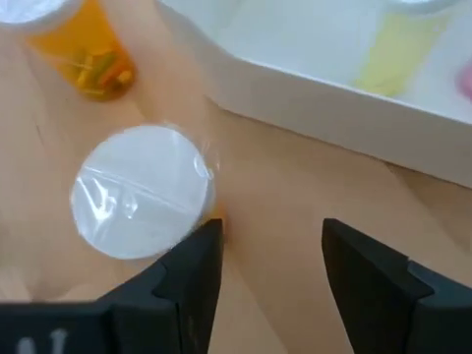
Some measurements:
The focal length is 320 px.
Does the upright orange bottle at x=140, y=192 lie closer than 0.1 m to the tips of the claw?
Yep
